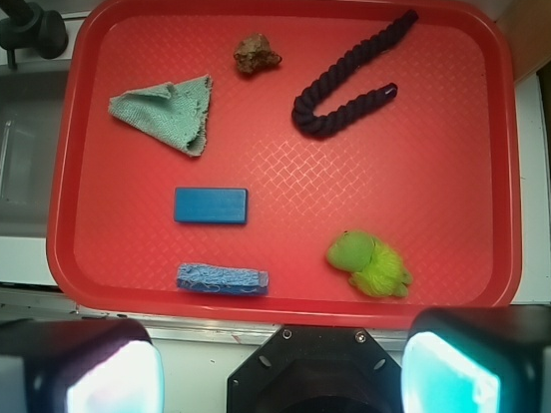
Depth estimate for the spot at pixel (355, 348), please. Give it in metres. 0.256 metres
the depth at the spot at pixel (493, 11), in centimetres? 30.6 centimetres
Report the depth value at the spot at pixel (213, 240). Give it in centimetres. 28.7 centimetres
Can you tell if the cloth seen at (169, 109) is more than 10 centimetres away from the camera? yes
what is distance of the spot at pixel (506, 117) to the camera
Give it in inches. 11.3 inches
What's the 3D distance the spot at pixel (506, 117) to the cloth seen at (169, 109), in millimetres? 300 millimetres
